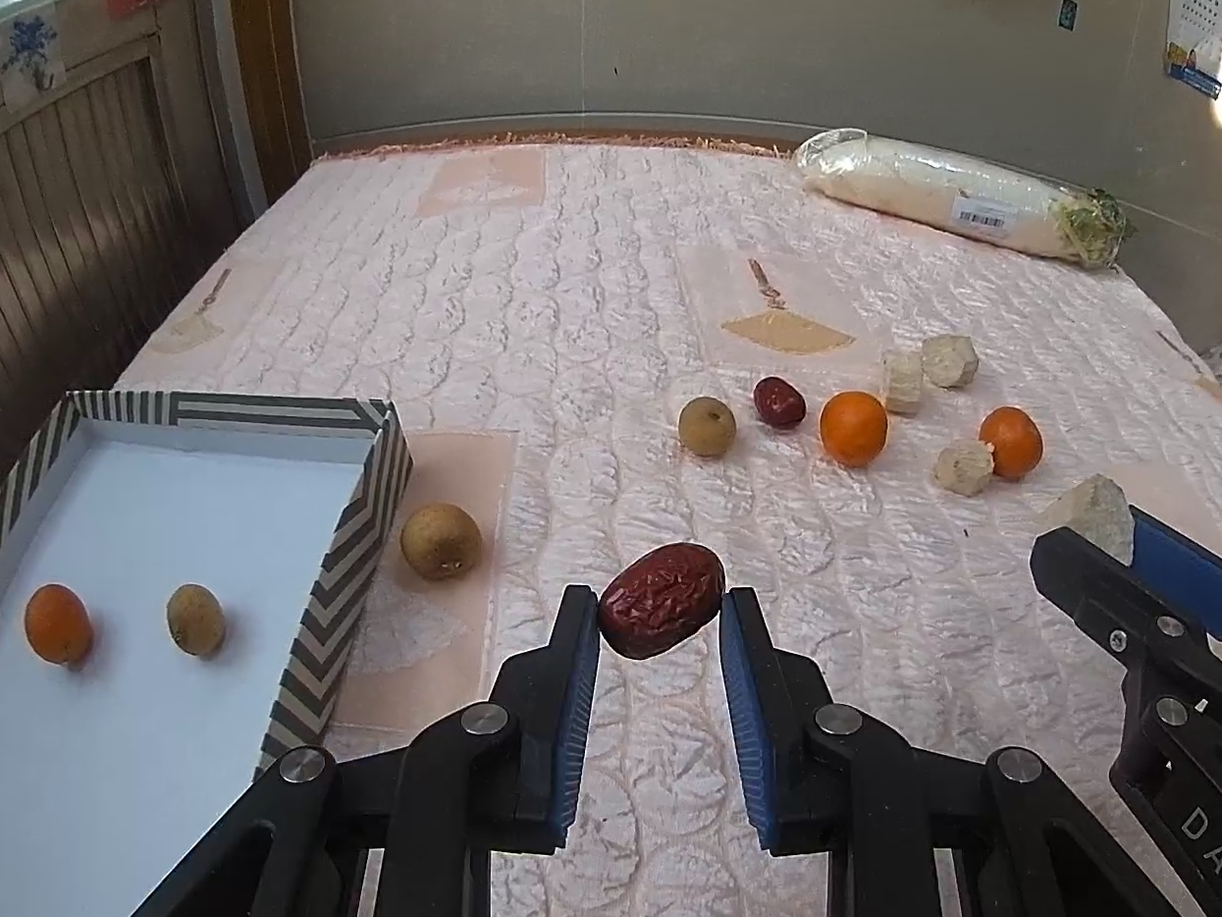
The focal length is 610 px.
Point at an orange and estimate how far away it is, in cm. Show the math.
Position in the image: (851, 431)
Endpoints: (852, 391), (852, 466)
Size in pixels = 466 - 391 = 75 px
True size ~ 3.2 cm
Depth = focal length * true size / size in pixels = 610 * 3.2 / 75 = 26.0 cm
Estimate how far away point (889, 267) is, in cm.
39.9
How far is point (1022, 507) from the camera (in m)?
0.25
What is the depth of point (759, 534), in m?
0.23
